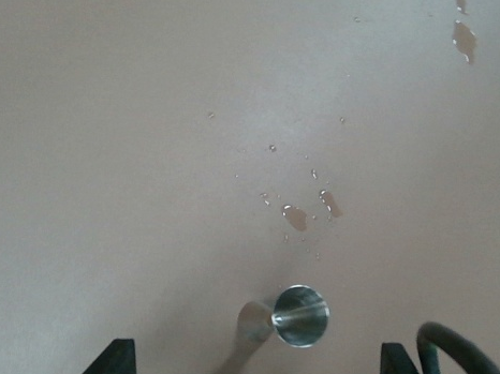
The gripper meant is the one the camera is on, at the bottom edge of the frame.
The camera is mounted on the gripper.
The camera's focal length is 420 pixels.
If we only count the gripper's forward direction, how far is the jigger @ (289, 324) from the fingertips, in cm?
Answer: 16.2 centimetres more.
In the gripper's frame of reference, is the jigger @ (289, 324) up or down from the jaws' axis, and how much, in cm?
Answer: It's 4.6 centimetres down.
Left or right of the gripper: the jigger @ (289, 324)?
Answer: Looks like right.
